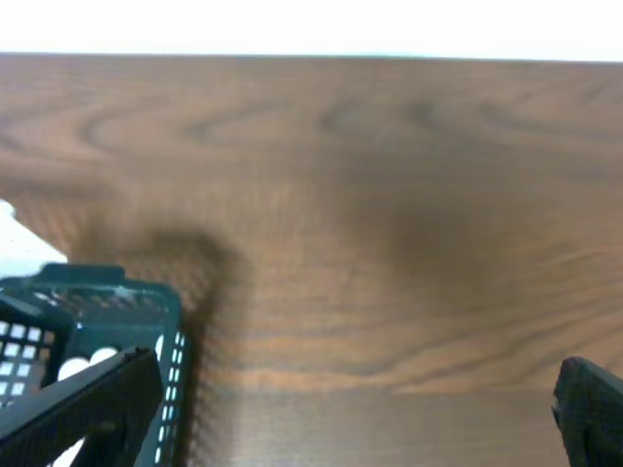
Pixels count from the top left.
With the gripper as reference, the black container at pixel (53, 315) sits to the left.
The remaining forward travel before the fingers are even with the black container is 18.5 cm.
